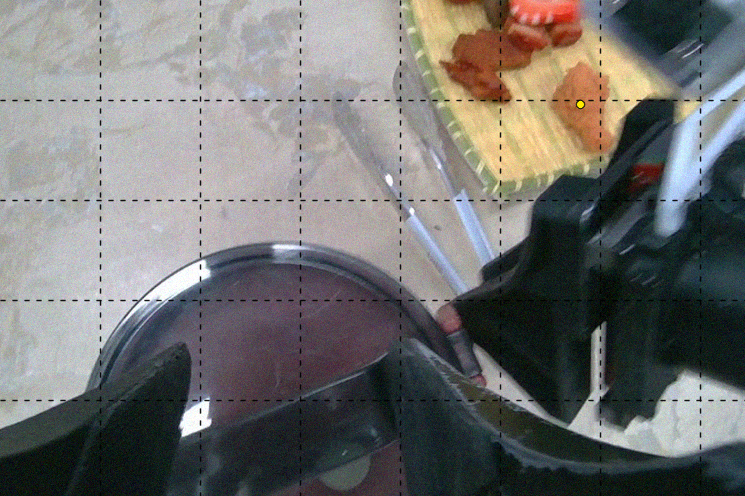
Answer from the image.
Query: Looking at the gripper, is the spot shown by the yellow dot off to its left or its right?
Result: I'm going with right.
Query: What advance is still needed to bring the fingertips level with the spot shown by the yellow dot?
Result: Estimated 255 mm.
